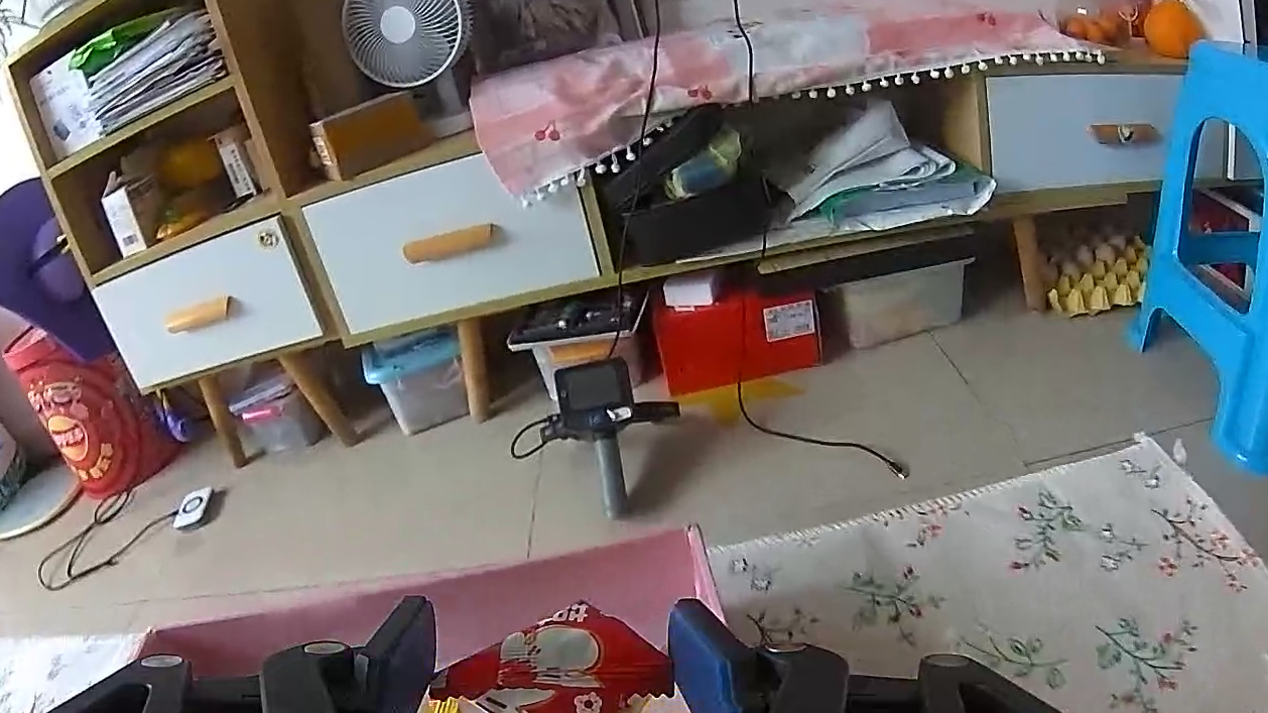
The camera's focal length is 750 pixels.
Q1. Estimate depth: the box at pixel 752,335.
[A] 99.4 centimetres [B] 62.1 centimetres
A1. A

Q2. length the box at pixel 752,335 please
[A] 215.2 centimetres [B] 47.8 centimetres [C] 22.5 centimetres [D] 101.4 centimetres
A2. C

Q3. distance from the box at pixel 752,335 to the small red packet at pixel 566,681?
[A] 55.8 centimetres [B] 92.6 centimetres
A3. B

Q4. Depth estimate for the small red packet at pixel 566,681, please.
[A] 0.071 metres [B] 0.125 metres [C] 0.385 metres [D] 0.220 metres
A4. B

